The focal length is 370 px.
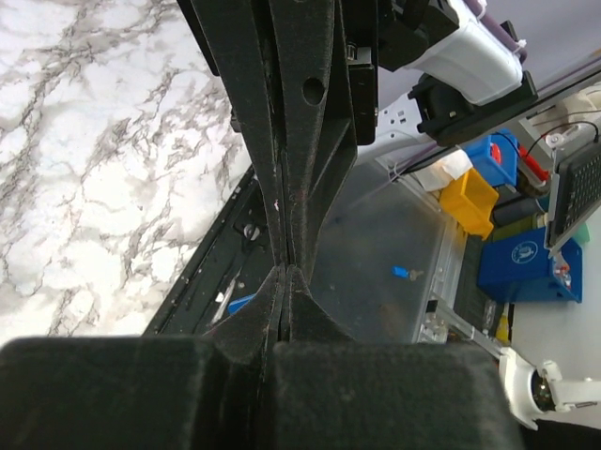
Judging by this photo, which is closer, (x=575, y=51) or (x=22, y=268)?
(x=22, y=268)

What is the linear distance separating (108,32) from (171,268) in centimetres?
41.7

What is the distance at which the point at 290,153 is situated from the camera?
14.4 cm

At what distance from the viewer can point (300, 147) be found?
5.63 inches

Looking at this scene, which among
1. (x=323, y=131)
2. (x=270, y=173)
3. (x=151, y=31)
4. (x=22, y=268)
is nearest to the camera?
(x=270, y=173)

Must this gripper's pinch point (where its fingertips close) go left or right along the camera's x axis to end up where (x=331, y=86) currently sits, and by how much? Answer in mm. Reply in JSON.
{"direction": "right", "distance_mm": 18}

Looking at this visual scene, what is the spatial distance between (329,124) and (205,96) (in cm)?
58.9

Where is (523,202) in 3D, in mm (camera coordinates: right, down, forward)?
(1316, -158, 2176)

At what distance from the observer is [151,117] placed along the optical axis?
622 millimetres

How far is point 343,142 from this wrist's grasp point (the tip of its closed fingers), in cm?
7.6

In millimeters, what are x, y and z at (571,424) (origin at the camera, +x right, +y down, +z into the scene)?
(651, 473, 883)

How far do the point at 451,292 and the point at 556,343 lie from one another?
162.0cm

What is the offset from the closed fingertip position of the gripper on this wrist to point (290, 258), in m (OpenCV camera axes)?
(0.001, -0.007, 0.007)

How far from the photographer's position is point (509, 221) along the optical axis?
2.442m

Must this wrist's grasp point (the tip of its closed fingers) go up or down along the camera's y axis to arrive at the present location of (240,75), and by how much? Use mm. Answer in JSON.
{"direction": "up", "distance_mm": 76}

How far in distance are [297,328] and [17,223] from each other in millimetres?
552

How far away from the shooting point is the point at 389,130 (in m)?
0.492

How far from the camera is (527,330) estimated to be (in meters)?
2.251

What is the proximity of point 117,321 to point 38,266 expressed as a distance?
0.126 metres

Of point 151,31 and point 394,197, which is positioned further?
point 394,197

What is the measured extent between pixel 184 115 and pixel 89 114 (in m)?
0.151

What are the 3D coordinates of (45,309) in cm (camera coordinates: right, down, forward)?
(-33.9, 10.6, 47.9)

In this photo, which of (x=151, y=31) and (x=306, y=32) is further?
(x=151, y=31)

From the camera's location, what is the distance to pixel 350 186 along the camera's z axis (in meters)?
0.834

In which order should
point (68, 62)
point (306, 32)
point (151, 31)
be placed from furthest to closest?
point (151, 31), point (68, 62), point (306, 32)

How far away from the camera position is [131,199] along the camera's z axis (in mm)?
572

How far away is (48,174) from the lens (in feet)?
1.700
